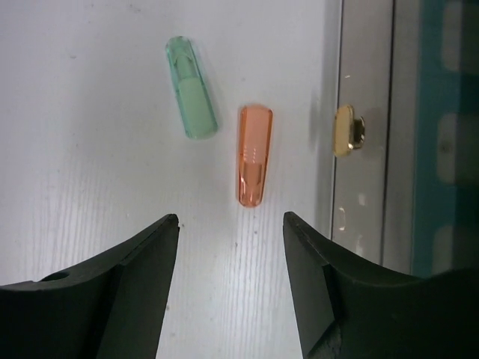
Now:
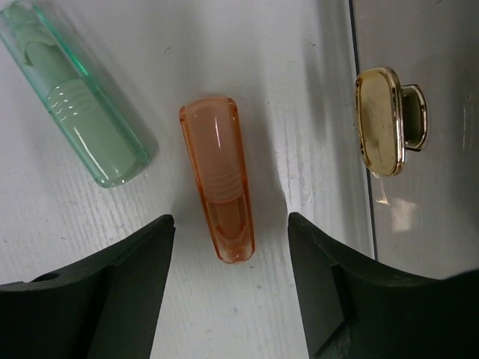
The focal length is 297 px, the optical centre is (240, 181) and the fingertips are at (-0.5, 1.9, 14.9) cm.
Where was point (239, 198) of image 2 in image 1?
[260, 165]
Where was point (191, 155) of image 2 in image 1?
[241, 134]
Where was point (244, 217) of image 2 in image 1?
[260, 177]
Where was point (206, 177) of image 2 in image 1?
[247, 148]
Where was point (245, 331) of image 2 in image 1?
[239, 263]
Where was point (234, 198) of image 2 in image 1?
[258, 164]
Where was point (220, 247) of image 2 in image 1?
[241, 192]
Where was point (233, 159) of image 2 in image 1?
[263, 143]
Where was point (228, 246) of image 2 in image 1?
[246, 192]
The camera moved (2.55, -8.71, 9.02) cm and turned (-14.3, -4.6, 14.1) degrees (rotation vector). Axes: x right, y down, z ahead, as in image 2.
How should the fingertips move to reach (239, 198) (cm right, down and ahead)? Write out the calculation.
Same point in image 1: (260, 165)
Lens distortion: small
Corrected for the turn = (260, 165) rotated by (14.3, 4.6, -14.1) degrees = (271, 80)
Parallax in y = 80 − 198 = -118 px
Pixels from centre = 80 − 181 = -101 px
Depth = (focal length × move down − pixels from centre × move ahead) / parallax = (297 × (-8.71) − (-101) × 9.02) / (-118) = (-2586.87 − (-911.02)) / (-118) = -1675.85 / (-118) = 14.2 cm
Right of the camera = (x − centre x) × depth / focal length = (239 − 240) × 14.2 / 297 = 0.0 cm
Down from the camera = (y − centre y) × depth / focal length = (198 − 181) × 14.2 / 297 = 0.8 cm
From the fingertips = (right, down, depth) − fingertips = (0.0, 0.8, 14.2) − (-0.5, 1.9, 14.9) = (0.5, -1.1, -0.7) cm
Is that point where the fingertips would close? maybe
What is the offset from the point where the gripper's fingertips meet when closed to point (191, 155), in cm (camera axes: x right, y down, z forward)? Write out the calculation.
Same point in image 1: (241, 134)
Lens distortion: small
Corrected for the turn = (241, 134) rotated by (14.3, 4.6, -14.1) degrees = (244, 52)
Parallax in y = 52 − 155 = -103 px
Pixels from centre = 52 − 181 = -129 px
Depth = (focal length × move down − pixels from centre × move ahead) / parallax = (297 × (-8.71) − (-129) × 9.02) / (-103) = (-2586.87 − (-1163.58)) / (-103) = -1423.29 / (-103) = 13.8 cm
Right of the camera = (x − centre x) × depth / focal length = (191 − 240) × 13.8 / 297 = -2.3 cm
Down from the camera = (y − centre y) × depth / focal length = (155 − 181) × 13.8 / 297 = -1.2 cm
From the fingertips = (right, down, depth) − fingertips = (-2.3, -1.2, 13.8) − (-0.5, 1.9, 14.9) = (-1.8, -3.1, -1.1) cm
Is that point where the fingertips would close? no
